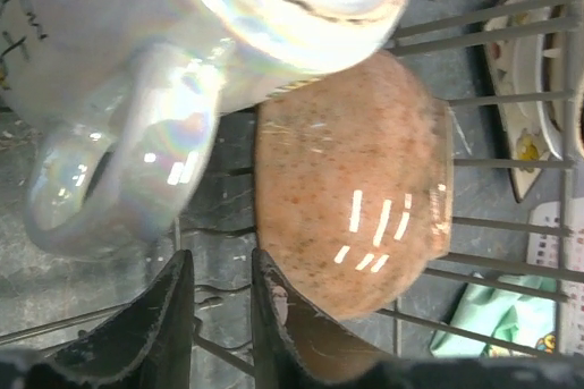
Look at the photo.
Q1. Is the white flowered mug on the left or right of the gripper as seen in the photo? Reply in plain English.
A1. Measured against the claw, the white flowered mug lies left.

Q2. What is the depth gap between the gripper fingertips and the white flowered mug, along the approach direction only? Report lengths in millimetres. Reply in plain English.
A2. Only counting the approach direction, the white flowered mug is forward of the fingertip plane by 10 mm.

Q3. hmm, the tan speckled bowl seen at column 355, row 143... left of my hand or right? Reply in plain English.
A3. The tan speckled bowl is positioned to the gripper's right.

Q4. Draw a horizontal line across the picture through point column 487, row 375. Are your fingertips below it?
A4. No.

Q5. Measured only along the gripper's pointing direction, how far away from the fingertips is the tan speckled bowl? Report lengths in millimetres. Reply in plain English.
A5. Along the tool axis, the tan speckled bowl sits beyond the tool tip by 36 mm.

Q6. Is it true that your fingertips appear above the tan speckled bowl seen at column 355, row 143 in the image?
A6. No.

